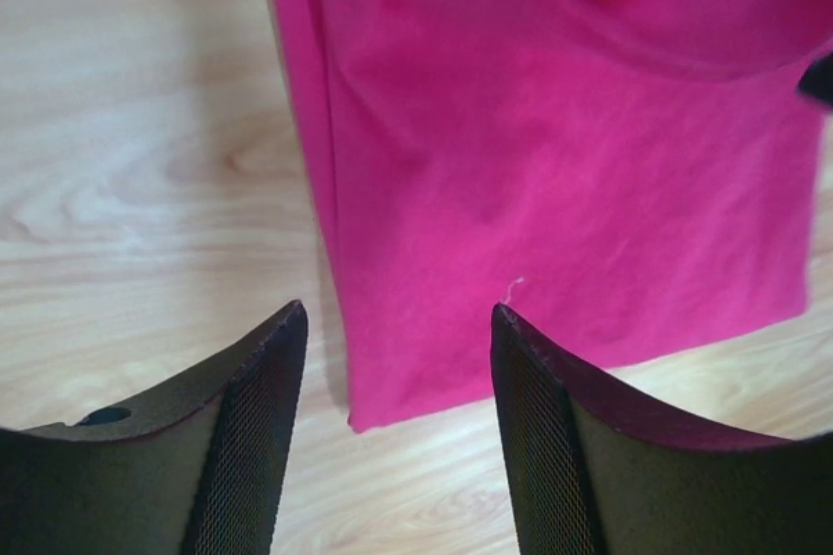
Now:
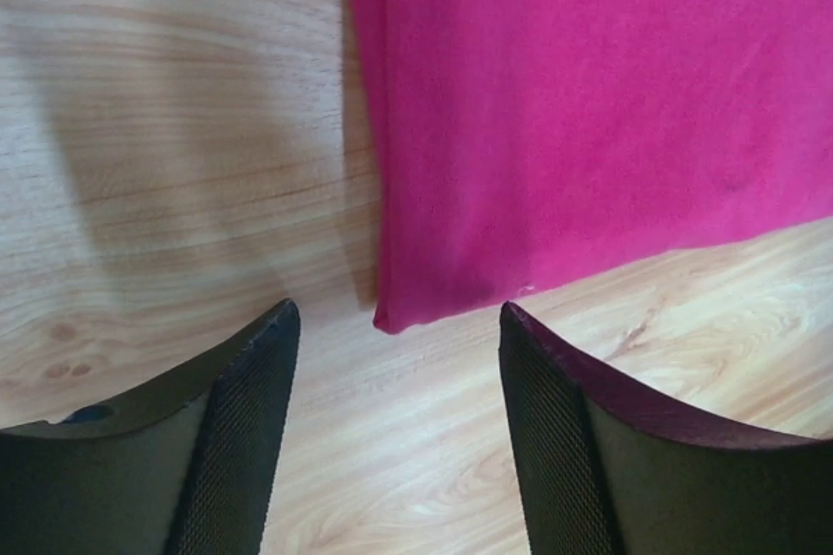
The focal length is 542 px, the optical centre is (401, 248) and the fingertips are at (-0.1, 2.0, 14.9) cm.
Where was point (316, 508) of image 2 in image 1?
[332, 521]
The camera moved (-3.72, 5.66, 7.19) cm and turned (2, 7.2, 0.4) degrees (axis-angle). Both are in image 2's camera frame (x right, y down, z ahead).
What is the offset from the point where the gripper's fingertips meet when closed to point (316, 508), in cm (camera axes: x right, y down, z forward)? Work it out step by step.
Same point in image 1: (332, 521)
Lens distortion: small
With the camera's turn undone = (332, 521) rotated by (-2, -7.2, -0.4) degrees = (261, 553)
Disparity in x = 261 - 316 = -55 px
Pixels from centre = 261 - 401 = -140 px
Depth = (focal length × move right - pixels from centre × move ahead) / disparity = (542 × (-3.72) - (-140) × 7.19) / (-55) = (-2016.24 - (-1006.6)) / (-55) = -1009.64 / (-55) = 18.4 cm
Right of the camera = (x - centre x) × depth / focal length = (316 - 401) × 18.4 / 542 = -2.9 cm
Down from the camera = (y - centre y) × depth / focal length = (508 - 248) × 18.4 / 542 = 8.8 cm
From the fingertips = (right, down, depth) - fingertips = (-2.9, 8.8, 18.4) - (-0.1, 2.0, 14.9) = (-2.8, 6.8, 3.5) cm
Between the fingers? no
